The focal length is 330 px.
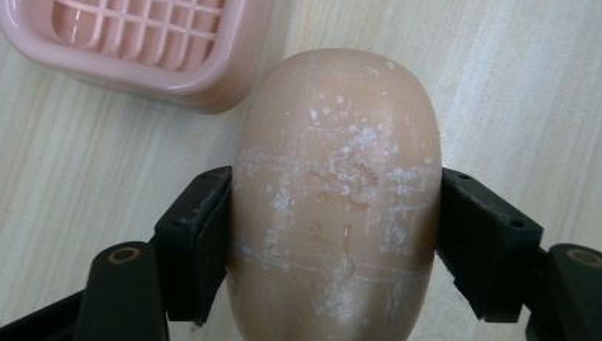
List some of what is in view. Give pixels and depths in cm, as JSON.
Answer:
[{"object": "pink dish", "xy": [207, 85], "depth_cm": 10.7}, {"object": "soap bar", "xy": [337, 192], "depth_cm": 7.5}]

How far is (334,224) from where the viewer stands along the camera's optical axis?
7.4cm

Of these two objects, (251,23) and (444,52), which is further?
(444,52)

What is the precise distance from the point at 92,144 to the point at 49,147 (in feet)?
0.065

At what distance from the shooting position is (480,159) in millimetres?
140

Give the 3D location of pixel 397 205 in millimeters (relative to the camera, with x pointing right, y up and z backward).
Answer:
(22, -8, -76)

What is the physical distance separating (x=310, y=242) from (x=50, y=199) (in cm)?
13.4

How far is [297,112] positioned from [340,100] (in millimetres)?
10

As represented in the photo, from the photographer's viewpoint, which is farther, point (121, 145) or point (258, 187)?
point (121, 145)

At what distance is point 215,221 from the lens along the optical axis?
0.077m

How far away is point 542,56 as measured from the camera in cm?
13.7

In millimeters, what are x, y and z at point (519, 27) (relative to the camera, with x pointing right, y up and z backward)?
(93, 60, -137)

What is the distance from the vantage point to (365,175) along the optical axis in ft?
0.246

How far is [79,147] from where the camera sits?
0.144 meters

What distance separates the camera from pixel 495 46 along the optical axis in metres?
0.138

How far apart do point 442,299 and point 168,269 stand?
122 millimetres

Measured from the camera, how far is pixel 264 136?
7.9cm

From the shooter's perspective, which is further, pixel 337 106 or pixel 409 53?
pixel 409 53
